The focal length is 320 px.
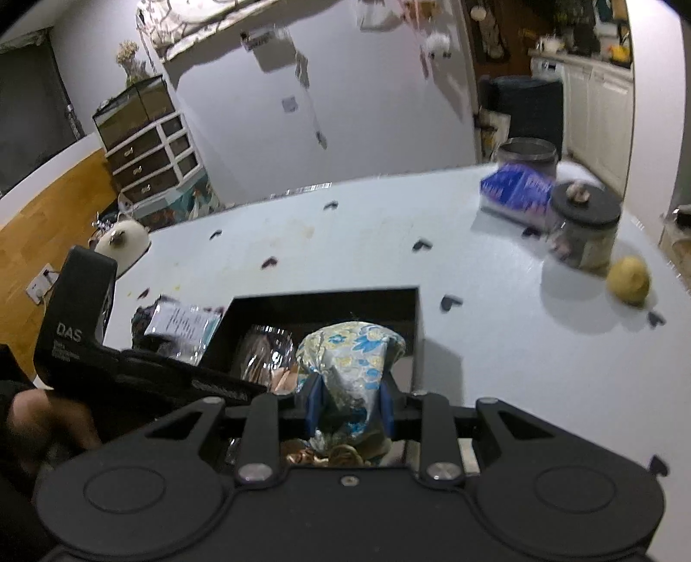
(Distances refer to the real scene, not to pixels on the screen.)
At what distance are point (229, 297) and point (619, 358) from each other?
499mm

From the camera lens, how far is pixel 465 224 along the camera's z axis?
440mm

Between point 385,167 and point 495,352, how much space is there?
1.060 m

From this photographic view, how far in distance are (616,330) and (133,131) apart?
4.911 feet

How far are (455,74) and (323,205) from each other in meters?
0.798

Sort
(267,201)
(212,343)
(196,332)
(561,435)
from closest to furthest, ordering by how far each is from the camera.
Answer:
(561,435) < (212,343) < (196,332) < (267,201)

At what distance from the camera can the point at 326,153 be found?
1.167 metres

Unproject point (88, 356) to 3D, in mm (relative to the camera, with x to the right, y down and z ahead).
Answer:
(-134, 29, 120)

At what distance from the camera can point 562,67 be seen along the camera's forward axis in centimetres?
152.2

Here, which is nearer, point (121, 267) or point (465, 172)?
point (465, 172)

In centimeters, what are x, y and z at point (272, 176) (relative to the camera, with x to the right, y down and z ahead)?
(-34.0, -52.0, 125.6)

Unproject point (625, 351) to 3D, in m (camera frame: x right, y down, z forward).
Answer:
(0.270, 0.051, 0.230)

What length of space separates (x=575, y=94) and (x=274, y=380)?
8.430 ft

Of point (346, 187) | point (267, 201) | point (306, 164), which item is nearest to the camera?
point (346, 187)

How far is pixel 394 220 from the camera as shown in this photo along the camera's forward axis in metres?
0.488

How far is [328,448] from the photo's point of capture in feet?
0.385

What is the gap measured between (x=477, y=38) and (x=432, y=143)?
216.6 centimetres

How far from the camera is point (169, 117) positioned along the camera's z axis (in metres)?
0.975

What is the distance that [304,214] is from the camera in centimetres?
58.0

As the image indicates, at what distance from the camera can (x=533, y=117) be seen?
0.962 metres

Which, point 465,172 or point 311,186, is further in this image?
point 311,186

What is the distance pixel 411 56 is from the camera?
2.810ft

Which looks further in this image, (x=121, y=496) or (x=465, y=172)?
(x=465, y=172)
